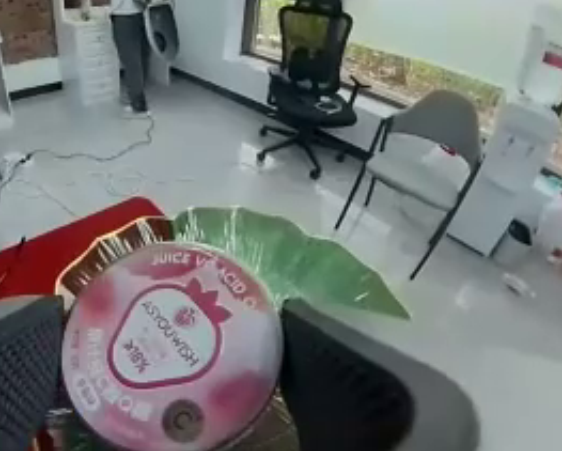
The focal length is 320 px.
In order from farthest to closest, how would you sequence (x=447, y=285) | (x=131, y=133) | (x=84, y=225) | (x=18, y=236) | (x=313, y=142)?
(x=313, y=142) → (x=131, y=133) → (x=447, y=285) → (x=18, y=236) → (x=84, y=225)

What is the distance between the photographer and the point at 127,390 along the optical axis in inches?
3.19

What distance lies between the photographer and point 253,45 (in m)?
3.020

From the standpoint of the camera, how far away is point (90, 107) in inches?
96.11

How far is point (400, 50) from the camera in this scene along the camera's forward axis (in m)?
2.319

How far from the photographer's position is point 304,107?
6.613 ft

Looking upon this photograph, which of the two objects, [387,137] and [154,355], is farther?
[387,137]

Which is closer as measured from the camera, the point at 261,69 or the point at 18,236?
the point at 18,236

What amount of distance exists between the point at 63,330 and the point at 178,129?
8.509 ft

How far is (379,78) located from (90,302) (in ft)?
9.393

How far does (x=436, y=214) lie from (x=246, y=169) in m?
1.240

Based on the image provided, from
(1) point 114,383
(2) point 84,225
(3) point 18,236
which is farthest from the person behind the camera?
(3) point 18,236

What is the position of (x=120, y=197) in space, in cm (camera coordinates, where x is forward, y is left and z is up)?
(171.2, 91.1, 13.4)

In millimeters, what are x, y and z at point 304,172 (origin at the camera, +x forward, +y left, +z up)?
(2295, -170, 363)

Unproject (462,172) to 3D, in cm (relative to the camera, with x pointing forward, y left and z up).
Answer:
(171.3, -96.7, 23.7)

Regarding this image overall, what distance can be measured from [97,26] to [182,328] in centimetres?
304.1

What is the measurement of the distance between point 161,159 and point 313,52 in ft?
4.413

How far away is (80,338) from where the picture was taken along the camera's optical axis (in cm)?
8.1

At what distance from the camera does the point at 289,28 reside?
207.6 cm

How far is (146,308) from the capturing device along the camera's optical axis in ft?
0.288

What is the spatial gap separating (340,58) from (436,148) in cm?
93.4

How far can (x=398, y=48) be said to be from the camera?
2.316 metres

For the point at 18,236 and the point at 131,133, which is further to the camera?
the point at 131,133
